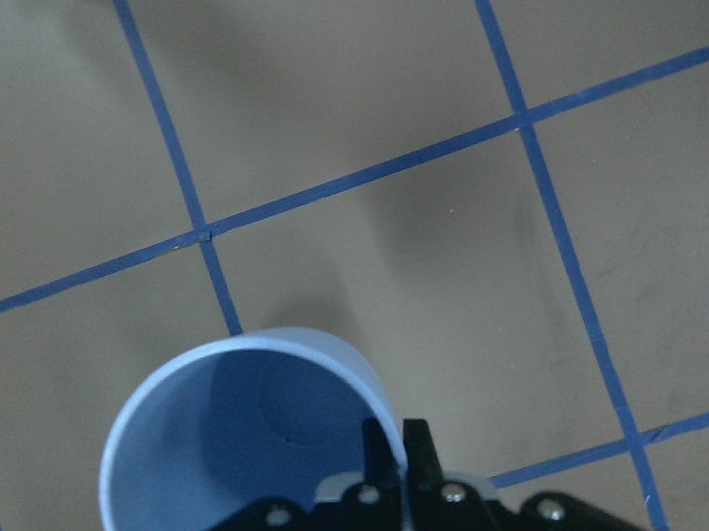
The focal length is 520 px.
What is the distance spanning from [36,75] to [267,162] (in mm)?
187

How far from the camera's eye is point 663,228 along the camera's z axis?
0.355m

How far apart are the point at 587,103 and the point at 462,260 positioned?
13.7 cm

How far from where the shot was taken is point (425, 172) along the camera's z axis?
0.367m

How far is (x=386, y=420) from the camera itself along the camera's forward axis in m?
0.145

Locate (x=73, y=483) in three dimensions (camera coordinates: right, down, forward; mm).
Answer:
(-221, 171, 405)

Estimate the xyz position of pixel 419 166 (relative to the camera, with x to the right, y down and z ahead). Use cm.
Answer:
(4.6, -7.0, 36.7)

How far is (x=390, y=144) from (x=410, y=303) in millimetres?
115

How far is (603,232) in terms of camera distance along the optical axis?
35.9 centimetres

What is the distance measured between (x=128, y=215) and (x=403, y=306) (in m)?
0.215

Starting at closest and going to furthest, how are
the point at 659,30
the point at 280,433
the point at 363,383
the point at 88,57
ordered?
the point at 363,383 < the point at 280,433 < the point at 659,30 < the point at 88,57

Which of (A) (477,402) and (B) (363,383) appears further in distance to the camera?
(A) (477,402)

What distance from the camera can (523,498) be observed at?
1.230 feet

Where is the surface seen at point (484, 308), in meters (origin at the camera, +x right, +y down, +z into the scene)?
(0.092, 0.031, 0.369)

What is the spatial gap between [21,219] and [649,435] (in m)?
0.488

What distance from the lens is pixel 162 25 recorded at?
0.375 m

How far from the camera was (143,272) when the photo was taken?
1.278 feet

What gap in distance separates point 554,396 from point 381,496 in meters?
0.293

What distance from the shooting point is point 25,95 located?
38.7 centimetres

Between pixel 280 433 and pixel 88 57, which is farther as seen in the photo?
pixel 88 57

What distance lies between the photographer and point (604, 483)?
1.210 ft

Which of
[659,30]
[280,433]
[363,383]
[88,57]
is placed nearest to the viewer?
[363,383]
